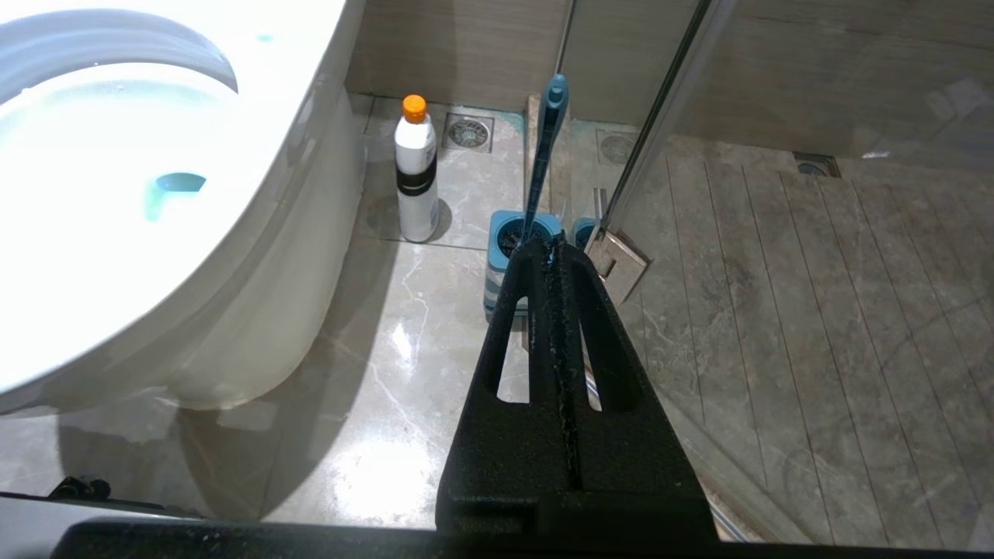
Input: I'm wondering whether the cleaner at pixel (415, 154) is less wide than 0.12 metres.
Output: Yes.
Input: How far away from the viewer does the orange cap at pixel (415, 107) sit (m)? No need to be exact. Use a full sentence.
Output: The camera depth at the orange cap at pixel (415, 107) is 0.67 metres.
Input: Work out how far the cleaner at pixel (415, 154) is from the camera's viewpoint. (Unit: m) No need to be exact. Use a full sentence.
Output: The camera depth at the cleaner at pixel (415, 154) is 0.71 metres.
